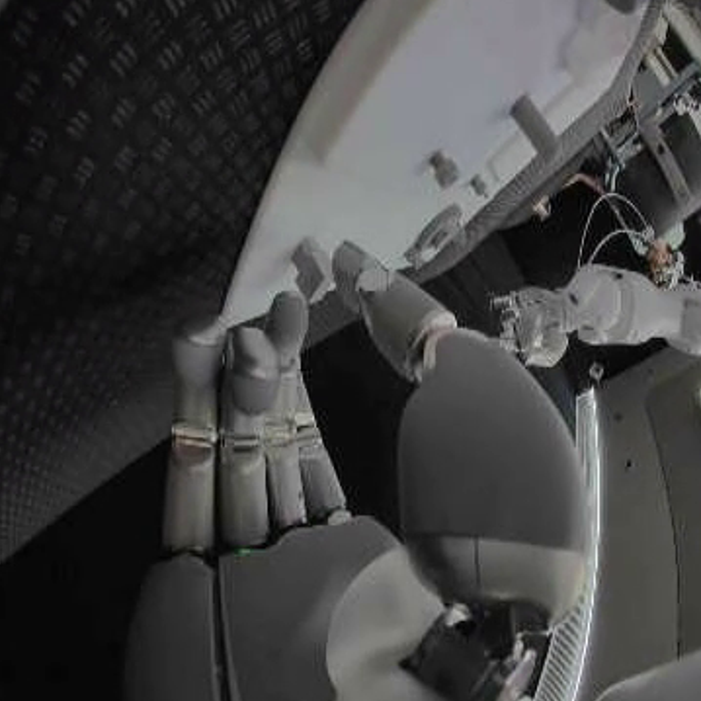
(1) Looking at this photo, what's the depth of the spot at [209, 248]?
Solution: 11.1 centimeters.
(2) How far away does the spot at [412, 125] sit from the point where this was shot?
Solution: 10.1 centimeters.
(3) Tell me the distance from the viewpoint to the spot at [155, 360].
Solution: 14.1 centimeters.
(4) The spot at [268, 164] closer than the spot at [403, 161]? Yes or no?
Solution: Yes.
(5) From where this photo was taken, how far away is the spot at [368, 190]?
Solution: 14.2 centimeters.
